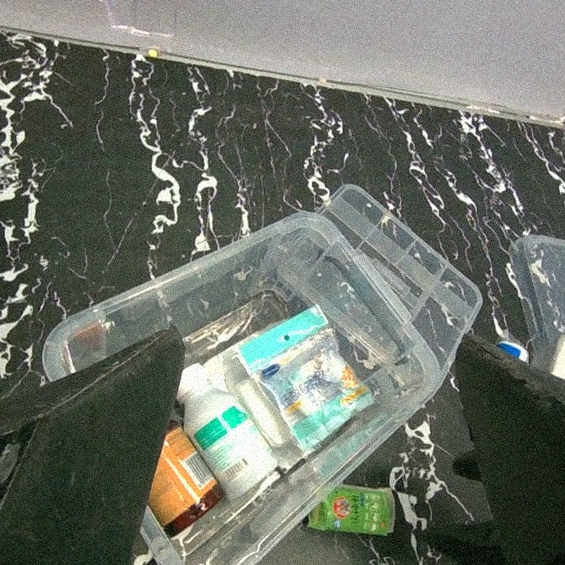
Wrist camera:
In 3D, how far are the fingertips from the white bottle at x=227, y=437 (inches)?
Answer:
8.3
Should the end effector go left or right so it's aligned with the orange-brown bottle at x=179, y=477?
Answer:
left
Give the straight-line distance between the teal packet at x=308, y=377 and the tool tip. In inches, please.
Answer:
9.0
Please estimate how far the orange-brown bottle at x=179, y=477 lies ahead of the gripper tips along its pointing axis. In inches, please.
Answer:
0.6
